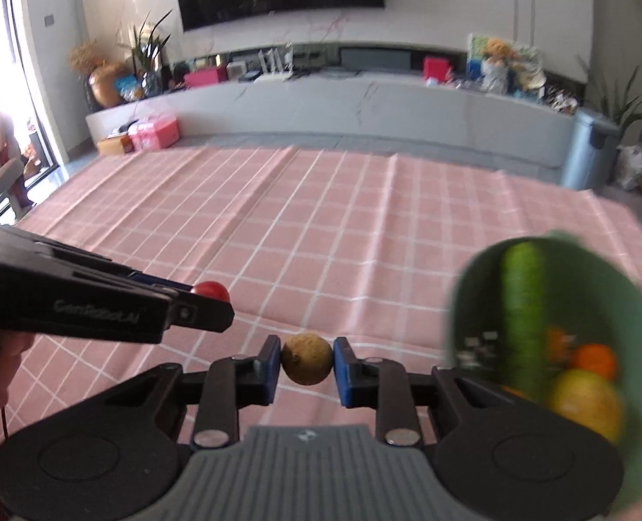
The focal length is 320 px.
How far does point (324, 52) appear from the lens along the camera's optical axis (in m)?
1.55

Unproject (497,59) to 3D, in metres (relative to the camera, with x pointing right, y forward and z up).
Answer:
(0.893, 1.219, 1.006)

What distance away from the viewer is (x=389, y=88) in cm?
137.9

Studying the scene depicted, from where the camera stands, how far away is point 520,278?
17.6cm

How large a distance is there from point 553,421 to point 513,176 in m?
0.48

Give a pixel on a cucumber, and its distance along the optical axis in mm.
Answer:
[524,314], 165 mm

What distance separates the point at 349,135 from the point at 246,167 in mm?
1257

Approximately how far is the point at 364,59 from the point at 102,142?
181.1cm

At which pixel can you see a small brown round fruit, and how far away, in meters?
[307, 357], 0.132 meters

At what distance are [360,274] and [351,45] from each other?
1.70 meters

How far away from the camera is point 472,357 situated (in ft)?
0.70

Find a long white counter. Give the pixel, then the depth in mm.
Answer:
(357, 101), 1465 mm

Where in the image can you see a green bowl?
(465, 305)

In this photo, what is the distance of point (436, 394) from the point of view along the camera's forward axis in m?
0.08

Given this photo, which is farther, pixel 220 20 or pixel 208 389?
pixel 220 20

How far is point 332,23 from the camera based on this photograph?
4.633 ft

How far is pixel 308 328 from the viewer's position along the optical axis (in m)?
0.25

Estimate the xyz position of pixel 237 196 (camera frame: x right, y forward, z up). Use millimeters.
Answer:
(-110, 412, 84)

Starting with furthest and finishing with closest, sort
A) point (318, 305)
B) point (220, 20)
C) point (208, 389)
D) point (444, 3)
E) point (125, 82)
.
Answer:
point (125, 82) → point (220, 20) → point (444, 3) → point (318, 305) → point (208, 389)

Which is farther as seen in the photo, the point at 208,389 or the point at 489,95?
the point at 489,95

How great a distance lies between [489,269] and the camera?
19.3 cm
